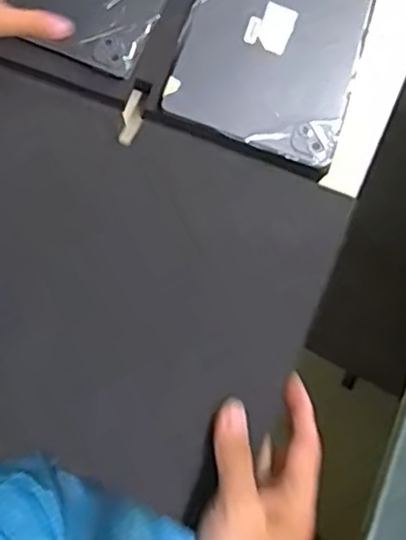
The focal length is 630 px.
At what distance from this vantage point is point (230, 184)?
49.3cm

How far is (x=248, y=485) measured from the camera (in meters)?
0.41

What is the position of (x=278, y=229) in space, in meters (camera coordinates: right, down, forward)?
(0.055, -0.033, 0.484)

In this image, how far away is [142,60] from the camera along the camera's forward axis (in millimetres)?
588

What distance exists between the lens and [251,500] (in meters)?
0.40

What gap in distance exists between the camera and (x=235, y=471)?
16.26 inches

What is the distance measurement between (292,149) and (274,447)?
0.872 ft

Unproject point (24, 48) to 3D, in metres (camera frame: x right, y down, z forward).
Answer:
(-0.172, -0.214, 0.564)

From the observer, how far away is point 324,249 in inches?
18.87

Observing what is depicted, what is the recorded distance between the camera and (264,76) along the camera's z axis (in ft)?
1.99

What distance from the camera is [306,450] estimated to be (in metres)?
0.44

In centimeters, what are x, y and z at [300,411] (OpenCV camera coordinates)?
(6.1, 8.8, 45.4)

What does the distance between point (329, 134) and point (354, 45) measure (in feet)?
0.34

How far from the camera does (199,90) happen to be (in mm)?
592
